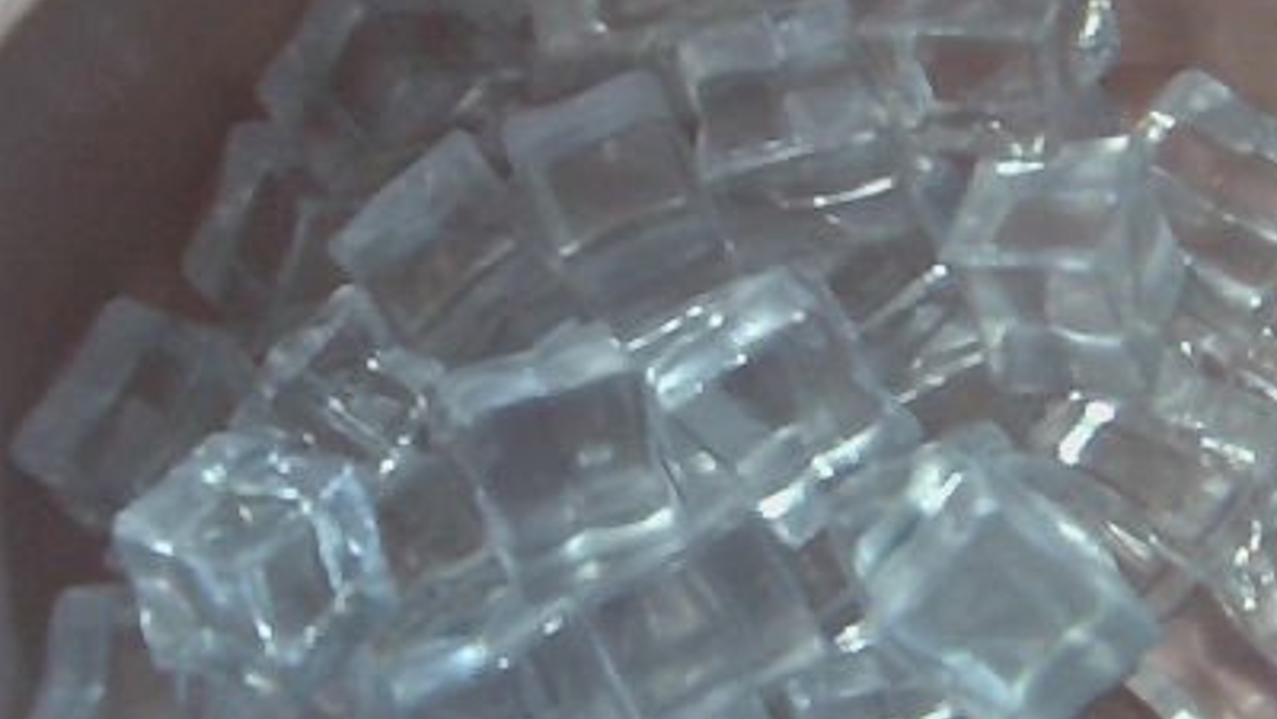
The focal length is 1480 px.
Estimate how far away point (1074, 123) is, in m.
0.18
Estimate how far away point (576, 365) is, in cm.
17.5
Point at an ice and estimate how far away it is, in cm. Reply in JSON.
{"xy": [151, 378], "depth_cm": 18.3}
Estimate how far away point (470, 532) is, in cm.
17.3
